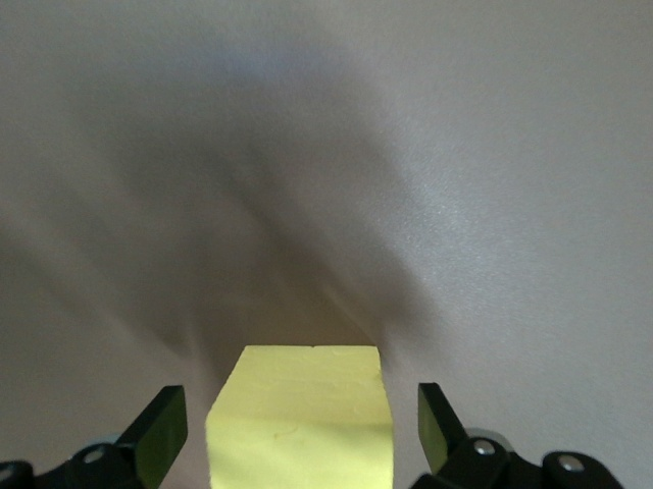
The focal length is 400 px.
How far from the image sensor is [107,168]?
0.562 feet

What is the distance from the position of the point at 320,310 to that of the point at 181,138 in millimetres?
97

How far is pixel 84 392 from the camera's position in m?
0.19

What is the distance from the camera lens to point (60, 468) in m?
0.10

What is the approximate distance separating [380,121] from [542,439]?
167 mm

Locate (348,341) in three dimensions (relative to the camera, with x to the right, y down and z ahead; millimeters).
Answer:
(9, 44, 182)

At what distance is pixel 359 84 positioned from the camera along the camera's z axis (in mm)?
160

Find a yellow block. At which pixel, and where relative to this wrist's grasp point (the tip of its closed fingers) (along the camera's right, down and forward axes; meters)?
[301,392], offset (0.001, -0.006, -0.020)

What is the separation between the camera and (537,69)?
157 mm

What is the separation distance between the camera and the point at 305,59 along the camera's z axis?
0.523 ft

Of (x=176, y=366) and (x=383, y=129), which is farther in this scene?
(x=176, y=366)

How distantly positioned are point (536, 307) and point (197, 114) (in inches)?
6.67

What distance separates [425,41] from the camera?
15.6 cm

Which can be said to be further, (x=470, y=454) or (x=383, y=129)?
(x=383, y=129)

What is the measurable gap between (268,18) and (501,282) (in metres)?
0.15

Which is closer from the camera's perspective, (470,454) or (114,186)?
(470,454)

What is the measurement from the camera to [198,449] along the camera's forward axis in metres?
0.20

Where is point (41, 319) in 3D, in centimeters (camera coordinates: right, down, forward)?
(-13.7, 3.5, 18.6)
